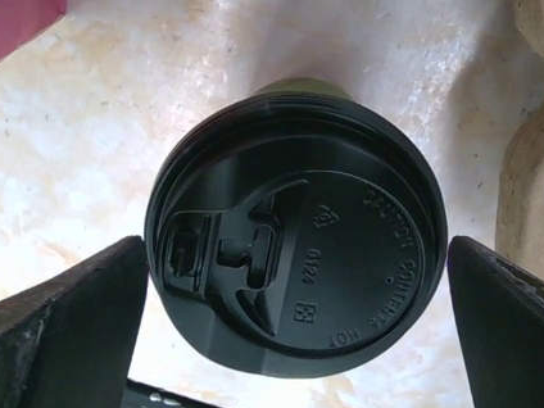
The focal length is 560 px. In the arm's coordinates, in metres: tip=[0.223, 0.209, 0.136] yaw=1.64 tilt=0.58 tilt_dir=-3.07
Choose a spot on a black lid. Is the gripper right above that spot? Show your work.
Black lid: pixel (298, 225)
Where the gripper would land: (297, 244)
Offset right in the image ~ 0.000 m
Offset up in the image ~ 0.008 m
Image right, in the arm's axes = (cos(yaw), sin(yaw)) = (cos(1.64), sin(1.64)) = (-0.069, 0.998)
Image up, in the arm's axes = (-sin(yaw), cos(yaw)) = (-0.998, -0.069)
Move = offset right * image right + offset up * image up = 0.000 * (-0.069, 0.998) + 0.008 * (-0.998, -0.069) = (-0.008, -0.001) m
Goal = tip + move = (0.223, 0.209) + (-0.008, -0.001) = (0.215, 0.208) m
Length of the move = sqrt((-0.008)**2 + (-0.001)**2) = 0.008 m
Lined up (within 0.02 m)? 0.008 < 0.02, so yes
